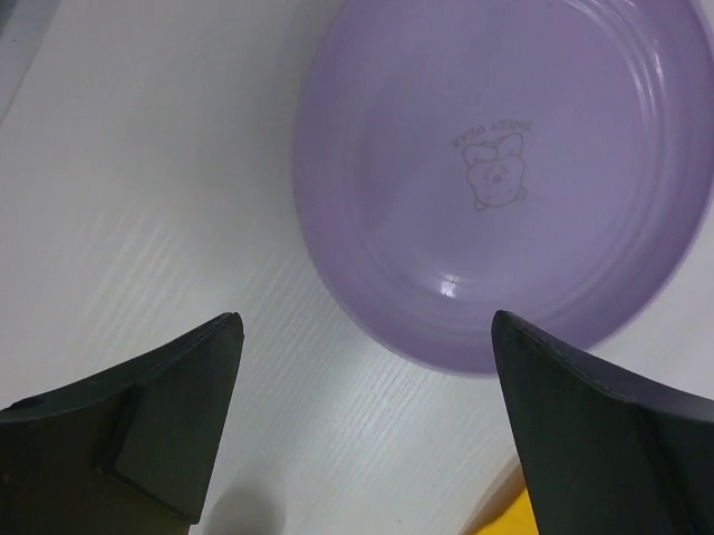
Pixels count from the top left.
What's the camera's distance to the surface at (609, 182)? A rough figure will do.
Answer:
22cm
In this picture, how far from the camera is the surface at (363, 140)? A rough figure will do.
Answer:
20cm
Please tell me the depth of the purple plate at (502, 167) as seen from the camera. A rough figure will do.
Answer:
21cm
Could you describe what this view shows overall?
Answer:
A round purple dish with a small bear drawing on it sits on a pale, whitish surface. Two dark gripper fingers reach in from the lower left and lower right. A bit of something bright yellow shows at the bottom edge, partly hidden by the right finger.
Of the surface at (103, 97) and the surface at (546, 425), which one is farther from the camera?
Answer:
the surface at (103, 97)
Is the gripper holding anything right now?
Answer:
No, nothing is between its fingers.
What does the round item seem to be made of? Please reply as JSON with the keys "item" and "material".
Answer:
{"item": "round purple dish", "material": "probably plastic"}
